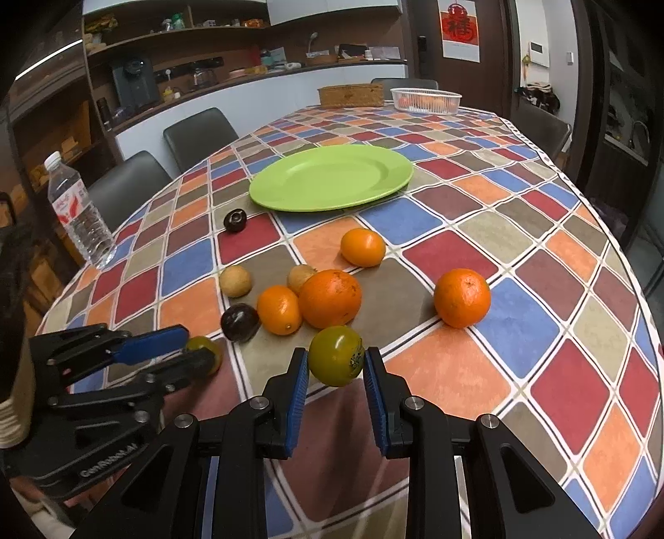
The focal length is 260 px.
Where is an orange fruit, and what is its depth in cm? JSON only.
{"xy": [462, 294], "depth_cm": 14.4}
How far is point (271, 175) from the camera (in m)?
0.346
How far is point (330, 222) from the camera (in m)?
0.263
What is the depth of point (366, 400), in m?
0.138
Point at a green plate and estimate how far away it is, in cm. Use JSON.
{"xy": [347, 175], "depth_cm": 33.2}
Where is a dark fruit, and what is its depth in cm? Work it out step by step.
Pixel: (240, 322)
Edge pixels: (226, 309), (253, 336)
Size in pixels = √((253 − 226)² + (336 − 309)²) = 38 px
Physical size ≈ 2.5 cm
Depth = focal length × physical size ÷ size in pixels = 260 × 2.5 ÷ 38 = 17.1 cm
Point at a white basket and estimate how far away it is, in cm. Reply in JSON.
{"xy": [409, 100], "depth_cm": 68.0}
